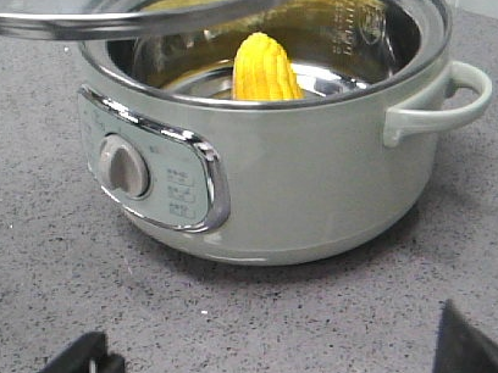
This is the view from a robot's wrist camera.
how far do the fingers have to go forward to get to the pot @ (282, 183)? 220 mm
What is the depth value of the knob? 351 mm
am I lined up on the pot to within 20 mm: no
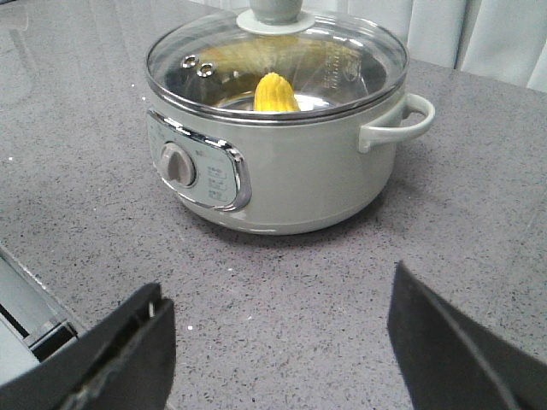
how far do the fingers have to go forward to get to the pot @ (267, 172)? 217 mm
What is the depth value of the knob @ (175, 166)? 350 mm
